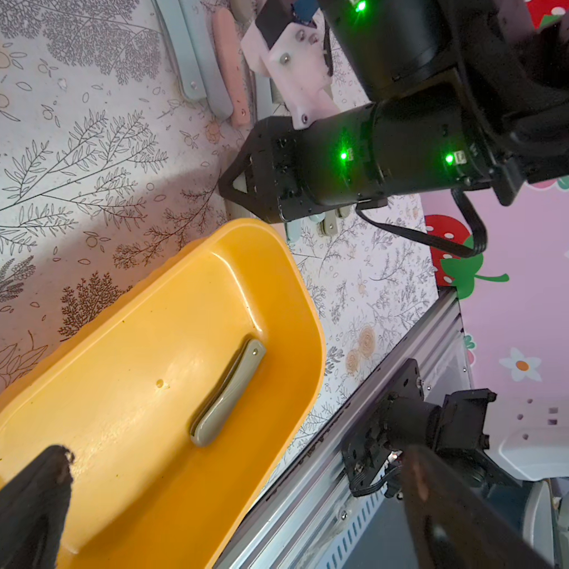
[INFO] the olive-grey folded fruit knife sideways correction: left: 15mm
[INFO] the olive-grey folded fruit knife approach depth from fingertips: 172mm
